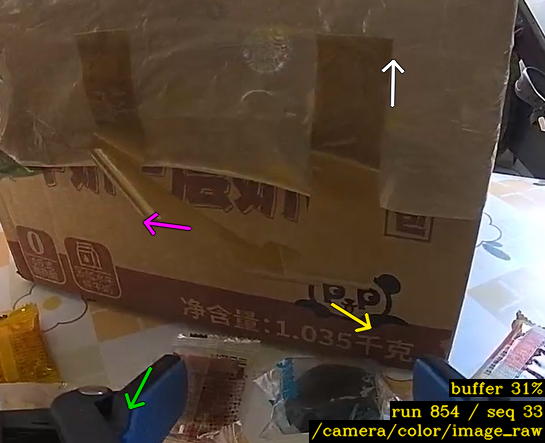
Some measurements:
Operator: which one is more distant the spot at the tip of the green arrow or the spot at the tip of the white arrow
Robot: The spot at the tip of the white arrow.
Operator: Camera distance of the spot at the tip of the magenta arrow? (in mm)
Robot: Roughly 268 millimetres.
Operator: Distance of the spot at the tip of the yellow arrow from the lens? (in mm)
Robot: Roughly 255 millimetres.
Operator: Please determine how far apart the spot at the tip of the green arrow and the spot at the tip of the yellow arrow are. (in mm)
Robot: Roughly 179 millimetres.
